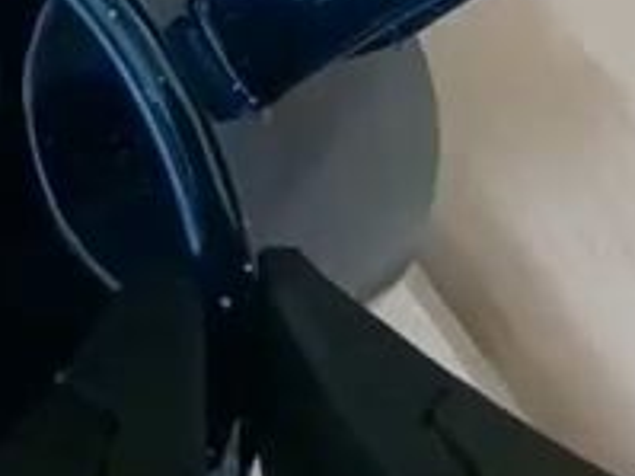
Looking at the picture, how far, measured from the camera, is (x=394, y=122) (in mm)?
155

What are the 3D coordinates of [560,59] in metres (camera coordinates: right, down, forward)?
(0.057, -0.043, 0.257)

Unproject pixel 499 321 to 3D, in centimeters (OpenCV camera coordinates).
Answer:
(4.4, 2.0, 27.7)

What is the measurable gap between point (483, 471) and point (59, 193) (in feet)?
0.376

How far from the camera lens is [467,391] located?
0.256 ft

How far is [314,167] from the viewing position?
0.134 meters

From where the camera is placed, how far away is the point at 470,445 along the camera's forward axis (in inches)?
2.74

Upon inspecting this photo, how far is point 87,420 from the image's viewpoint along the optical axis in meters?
0.069

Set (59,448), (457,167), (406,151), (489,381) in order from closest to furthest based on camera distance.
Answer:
1. (59,448)
2. (406,151)
3. (489,381)
4. (457,167)

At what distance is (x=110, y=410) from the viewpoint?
0.071 meters

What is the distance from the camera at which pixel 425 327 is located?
237mm

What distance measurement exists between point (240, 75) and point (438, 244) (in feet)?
0.578

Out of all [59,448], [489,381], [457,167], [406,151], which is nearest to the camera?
[59,448]

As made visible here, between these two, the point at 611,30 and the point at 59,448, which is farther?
the point at 611,30

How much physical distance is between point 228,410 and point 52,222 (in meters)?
0.080

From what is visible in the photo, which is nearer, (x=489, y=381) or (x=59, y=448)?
(x=59, y=448)

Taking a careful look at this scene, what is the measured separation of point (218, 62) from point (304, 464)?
44 mm

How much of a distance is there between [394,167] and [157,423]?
0.092 metres

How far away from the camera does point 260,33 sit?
4.17 inches

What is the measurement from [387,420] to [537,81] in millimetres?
201

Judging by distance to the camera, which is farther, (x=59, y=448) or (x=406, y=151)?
(x=406, y=151)

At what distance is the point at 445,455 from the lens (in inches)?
2.69

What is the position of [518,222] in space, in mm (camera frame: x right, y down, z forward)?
(48, -5, 270)
